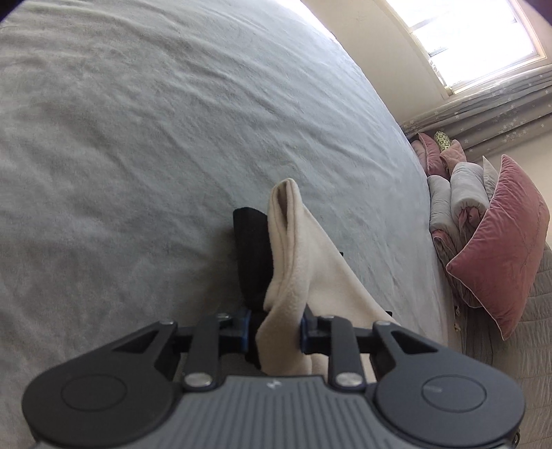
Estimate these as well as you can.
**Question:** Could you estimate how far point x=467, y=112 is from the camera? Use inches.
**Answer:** 59.2 inches

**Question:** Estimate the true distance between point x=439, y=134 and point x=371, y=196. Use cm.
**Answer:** 189.1 centimeters

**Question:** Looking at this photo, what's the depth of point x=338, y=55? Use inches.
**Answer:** 32.5 inches

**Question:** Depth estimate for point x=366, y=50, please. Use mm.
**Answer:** 1667 millimeters

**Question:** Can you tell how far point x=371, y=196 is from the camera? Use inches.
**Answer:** 18.3 inches

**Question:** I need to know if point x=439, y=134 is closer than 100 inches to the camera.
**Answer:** yes

